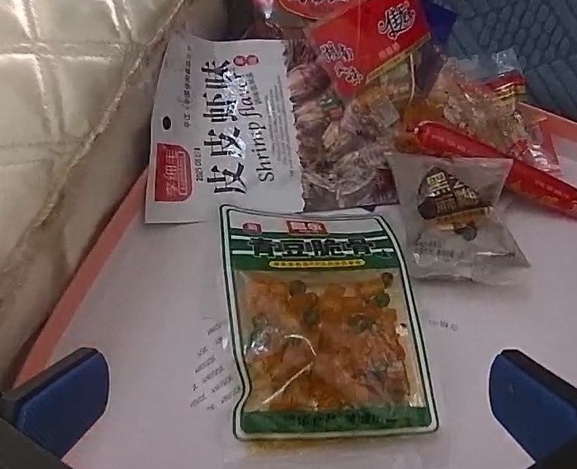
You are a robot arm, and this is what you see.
is the white shrimp-flavour packet located at (x=223, y=139) closer than 60 centimeters to the camera Yes.
Out of the spot at pixel (x=55, y=135) and the red sausage located at (x=546, y=187), which one is the farther away? red sausage located at (x=546, y=187)
In terms of distance from the camera, does the spot at pixel (x=364, y=364) exceed the dark small packet located at (x=457, y=215)? No.
how far away is the spot at pixel (x=252, y=304) from the camera in this shot
Report lengths in cm. Round it. Leave out the unit. 30
